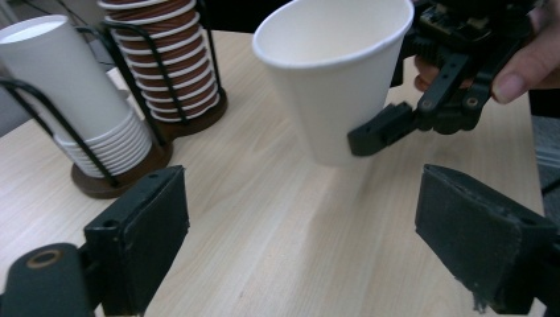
<question>Find the depth of pixel (550, 127).
A: 31.1 cm
B: 115.9 cm
C: 60.0 cm</question>
<answer>B: 115.9 cm</answer>
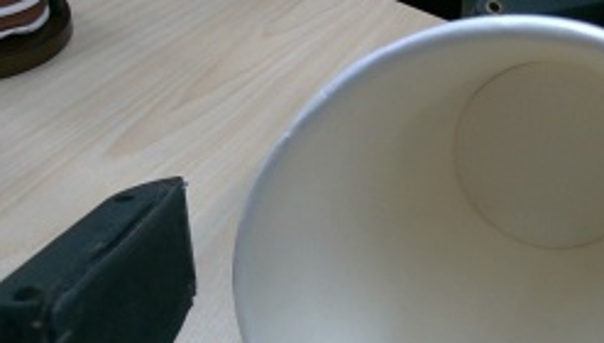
<question>Find the depth of pixel (218, 175).
A: 44.8 cm
B: 25.9 cm</question>
<answer>B: 25.9 cm</answer>
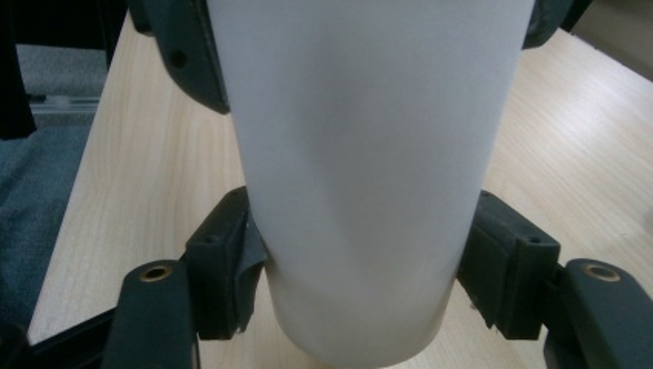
<question>Find the depth of pixel (638, 262).
A: 4.8 cm
B: 9.6 cm
C: 19.5 cm</question>
<answer>C: 19.5 cm</answer>
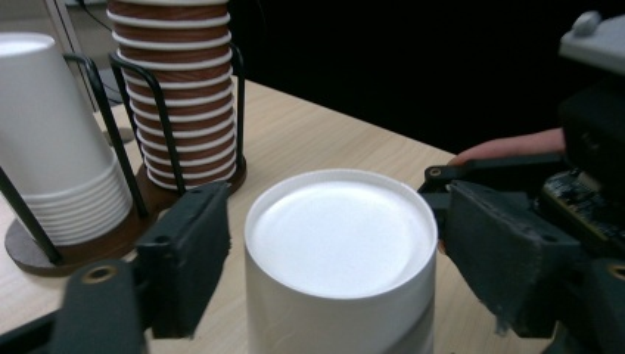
<question>Find the depth of pixel (121, 183).
A: 5.6 cm
B: 25.4 cm
C: 2.6 cm
D: 11.9 cm</question>
<answer>B: 25.4 cm</answer>
